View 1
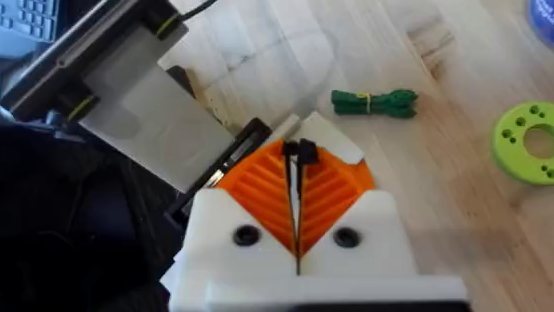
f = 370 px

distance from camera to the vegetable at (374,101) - 42.1 centimeters.
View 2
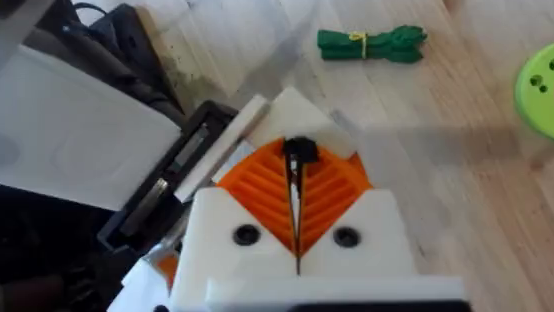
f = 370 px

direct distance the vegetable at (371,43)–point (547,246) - 24.5 centimeters.
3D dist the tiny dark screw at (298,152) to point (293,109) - 2.6 centimeters.
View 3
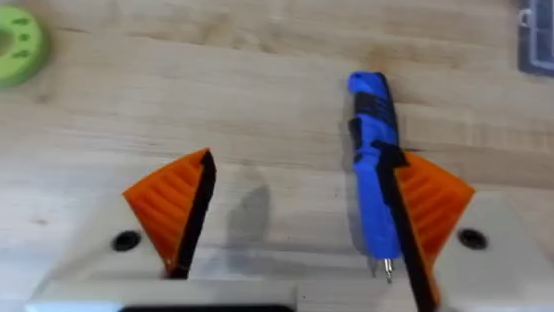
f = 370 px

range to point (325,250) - 39.5 centimeters.
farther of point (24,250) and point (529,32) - Point (529,32).
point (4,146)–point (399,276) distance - 44.2 centimeters.
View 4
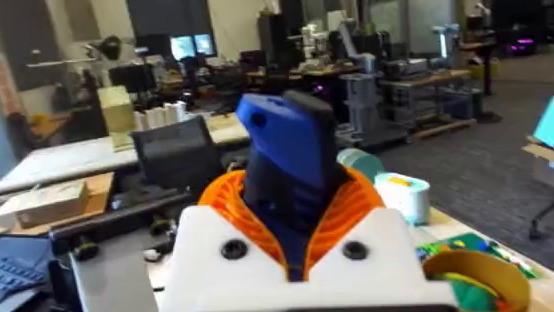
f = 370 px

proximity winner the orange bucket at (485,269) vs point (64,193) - The orange bucket at (485,269).
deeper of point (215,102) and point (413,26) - Point (413,26).
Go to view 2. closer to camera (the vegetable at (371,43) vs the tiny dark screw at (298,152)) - The tiny dark screw.
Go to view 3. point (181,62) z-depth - 43.6 centimeters.
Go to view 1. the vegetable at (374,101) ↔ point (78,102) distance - 31.8 centimeters.
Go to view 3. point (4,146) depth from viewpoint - 39.6 centimeters.
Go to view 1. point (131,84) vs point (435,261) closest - Point (131,84).
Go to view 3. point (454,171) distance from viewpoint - 43.0 centimeters.
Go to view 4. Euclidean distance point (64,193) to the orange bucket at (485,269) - 153.0 centimeters.
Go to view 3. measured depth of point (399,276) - 39.4 centimeters.
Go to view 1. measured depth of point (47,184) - 151.6 centimeters.
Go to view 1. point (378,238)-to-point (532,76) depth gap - 26.9 centimeters.
